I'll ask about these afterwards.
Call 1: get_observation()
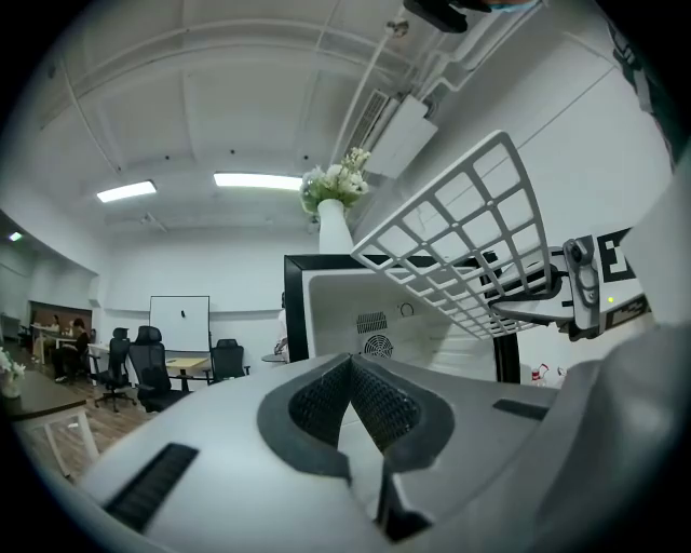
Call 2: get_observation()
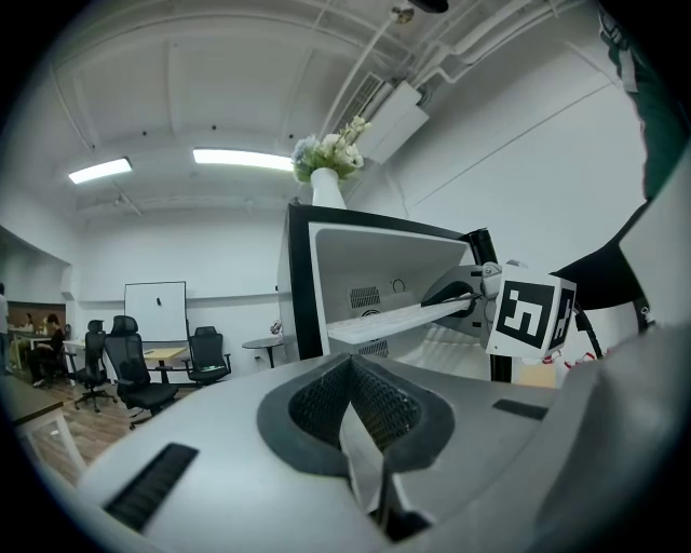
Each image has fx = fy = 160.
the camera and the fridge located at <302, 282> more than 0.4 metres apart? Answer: No
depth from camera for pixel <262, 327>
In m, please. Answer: 2.45 metres or so.
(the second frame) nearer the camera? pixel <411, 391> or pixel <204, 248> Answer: Pixel <411, 391> is closer to the camera.
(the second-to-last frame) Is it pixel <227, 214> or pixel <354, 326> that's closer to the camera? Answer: Pixel <354, 326> is closer to the camera.
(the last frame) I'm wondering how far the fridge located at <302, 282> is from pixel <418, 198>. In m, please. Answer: 2.07 metres
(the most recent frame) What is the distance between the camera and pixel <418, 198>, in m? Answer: About 1.78 metres.
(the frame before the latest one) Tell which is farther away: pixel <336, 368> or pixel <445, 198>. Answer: The farther one is pixel <445, 198>.
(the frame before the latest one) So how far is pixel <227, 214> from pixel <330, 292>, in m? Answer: 3.15 metres
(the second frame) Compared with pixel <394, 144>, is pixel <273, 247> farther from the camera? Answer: Yes
